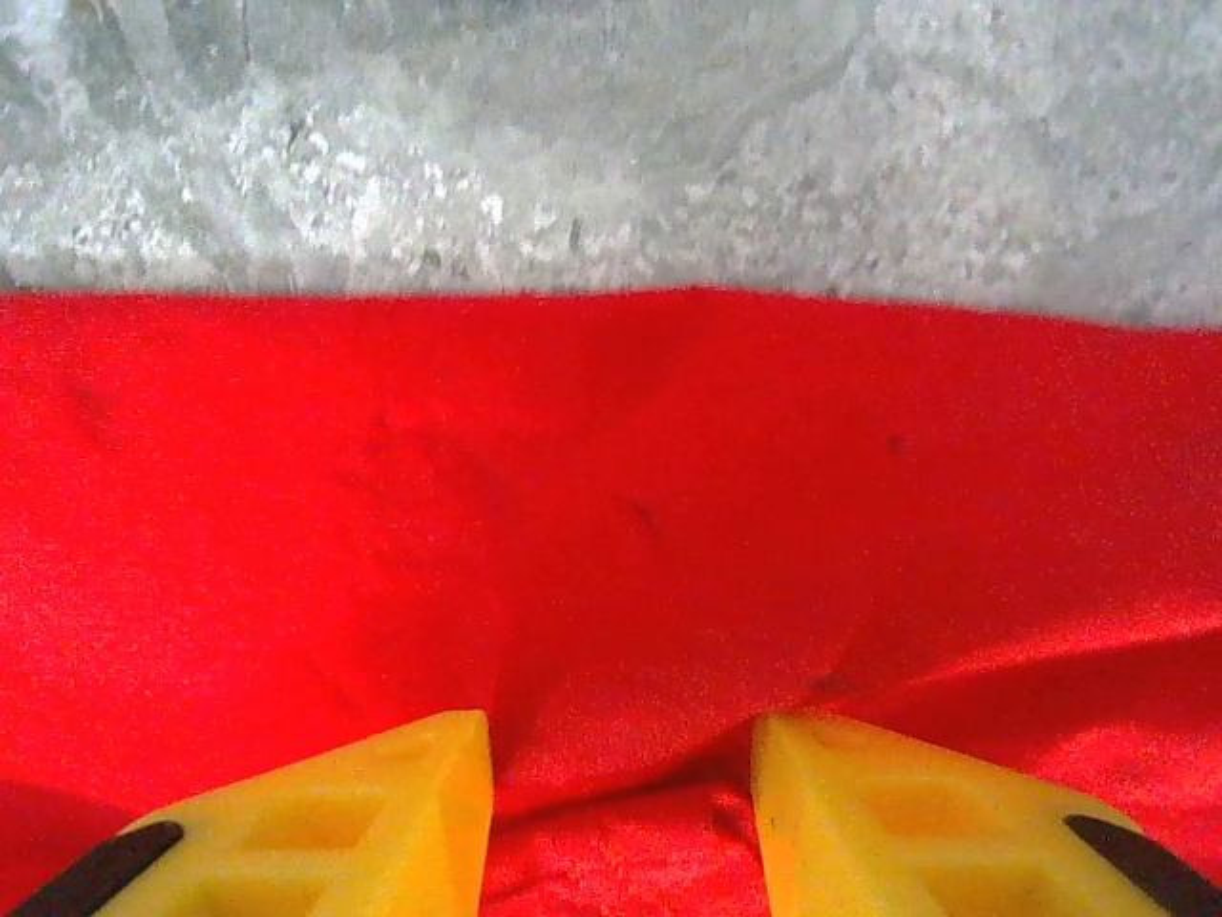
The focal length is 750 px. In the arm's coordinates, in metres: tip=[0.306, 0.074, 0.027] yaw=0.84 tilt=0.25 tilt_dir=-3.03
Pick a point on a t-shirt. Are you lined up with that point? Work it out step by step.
T-shirt: at (611, 497)
Going straight down, the gripper lands at: (629, 712)
Error right in the picture: about -0.003 m
Error up in the picture: about 0.030 m
Picture right, in the arm's axes = (cos(yaw), sin(yaw)) = (cos(0.84), sin(0.84)) = (0.667, 0.745)
Picture up, in the arm's axes = (-sin(yaw), cos(yaw)) = (-0.745, 0.667)
Move = error right * picture right + error up * picture up = -0.003 * (0.667, 0.745) + 0.030 * (-0.745, 0.667) = (-0.024, 0.018) m
New position = tip + move = (0.306, 0.074) + (-0.024, 0.018) = (0.282, 0.092) m
Length of the move = sqrt((-0.024)^2 + 0.018^2) = 0.030 m
Lined up (within 0.02 m)? 0.030 >= 0.02, so no
